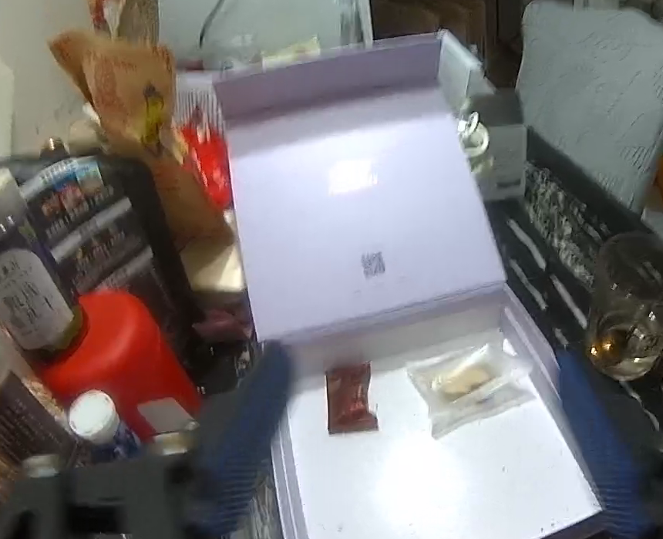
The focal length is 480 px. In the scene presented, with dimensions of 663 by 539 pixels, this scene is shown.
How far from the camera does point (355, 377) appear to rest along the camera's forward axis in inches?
16.28

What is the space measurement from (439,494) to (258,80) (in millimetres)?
386

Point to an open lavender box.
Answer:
(461, 505)

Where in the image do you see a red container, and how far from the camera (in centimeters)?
(112, 351), 28.7 centimeters

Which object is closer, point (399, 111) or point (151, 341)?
point (151, 341)

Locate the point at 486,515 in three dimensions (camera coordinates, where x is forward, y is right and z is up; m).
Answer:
(0.298, 0.103, -0.182)

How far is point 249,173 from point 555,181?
43.1 cm

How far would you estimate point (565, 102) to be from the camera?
76.5 cm

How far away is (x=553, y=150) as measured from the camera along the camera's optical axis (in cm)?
67.3

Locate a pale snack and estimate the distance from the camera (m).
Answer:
[469,383], 0.386 m

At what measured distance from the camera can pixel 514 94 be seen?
49.8 cm

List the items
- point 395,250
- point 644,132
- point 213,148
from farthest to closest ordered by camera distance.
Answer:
point 644,132 → point 213,148 → point 395,250

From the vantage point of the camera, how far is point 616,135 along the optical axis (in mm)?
655

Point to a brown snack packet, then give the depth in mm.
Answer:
(351, 399), 393 mm

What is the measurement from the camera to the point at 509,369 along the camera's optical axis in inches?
15.35

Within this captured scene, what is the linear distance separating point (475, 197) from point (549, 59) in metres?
0.591

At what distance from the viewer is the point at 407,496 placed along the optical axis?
325 mm

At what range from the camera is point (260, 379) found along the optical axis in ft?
0.376

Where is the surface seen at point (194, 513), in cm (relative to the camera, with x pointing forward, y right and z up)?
(7.3, -2.6, -4.3)

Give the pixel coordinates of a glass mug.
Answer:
[638,312]

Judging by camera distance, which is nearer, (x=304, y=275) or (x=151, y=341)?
(x=151, y=341)

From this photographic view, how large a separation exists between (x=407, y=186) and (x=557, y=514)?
30.6cm
